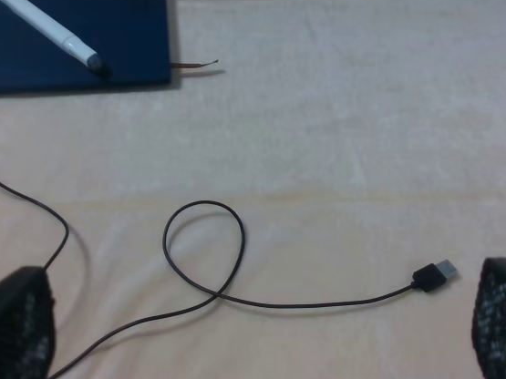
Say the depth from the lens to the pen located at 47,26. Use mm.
About 509 mm.
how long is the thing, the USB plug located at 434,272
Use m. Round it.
I'd say 0.03 m.
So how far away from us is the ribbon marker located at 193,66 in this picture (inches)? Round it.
21 in, roughly.
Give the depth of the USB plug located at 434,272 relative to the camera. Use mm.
Looks like 391 mm.
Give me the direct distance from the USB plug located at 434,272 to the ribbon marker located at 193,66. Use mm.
I get 280 mm.
